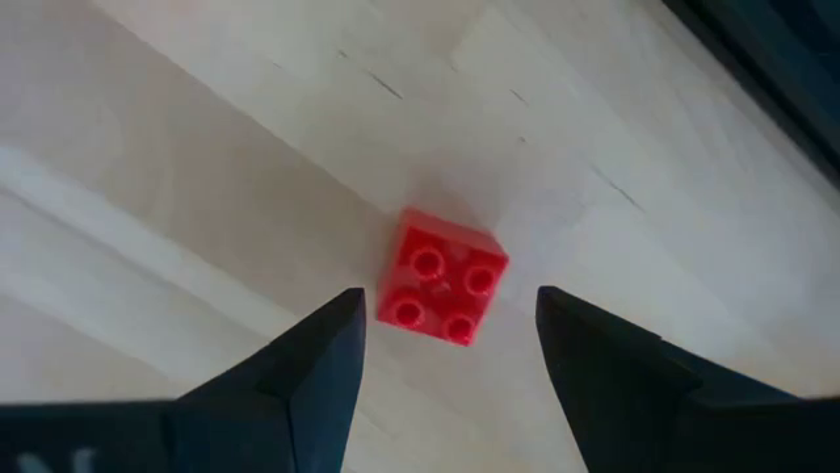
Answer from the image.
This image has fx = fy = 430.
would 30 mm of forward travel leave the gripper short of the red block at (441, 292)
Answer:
nope
